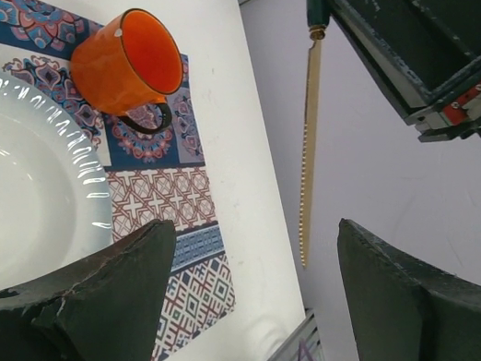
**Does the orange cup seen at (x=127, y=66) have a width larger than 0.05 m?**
yes

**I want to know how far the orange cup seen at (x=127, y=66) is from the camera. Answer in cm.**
Looks like 33.8 cm.

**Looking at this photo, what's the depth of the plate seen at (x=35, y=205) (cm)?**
Roughly 30.7 cm.

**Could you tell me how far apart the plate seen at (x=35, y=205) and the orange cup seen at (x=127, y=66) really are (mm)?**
That's roughly 149 mm.

